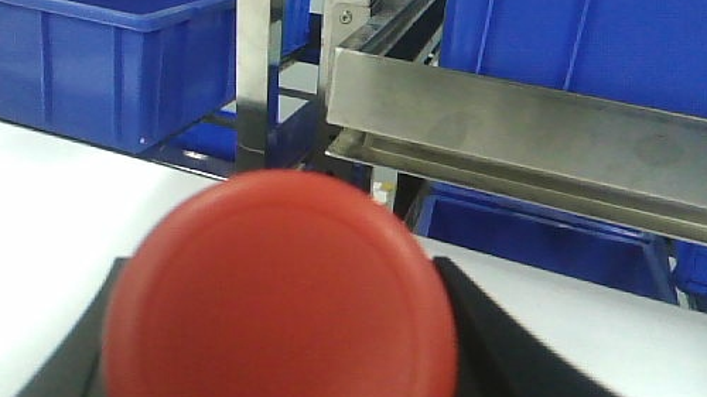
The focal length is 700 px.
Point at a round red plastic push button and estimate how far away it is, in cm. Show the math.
Pixel: (280, 329)
Edges: (106, 327), (453, 327)
Span in pixels = 453 - 106 = 347 px
Physical span: about 4.1 cm
Depth = focal length * physical span / span in pixels = 700 * 4.1 / 347 = 8.3 cm
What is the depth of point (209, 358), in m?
0.081
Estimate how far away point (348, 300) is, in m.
0.085
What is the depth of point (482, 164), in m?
0.591
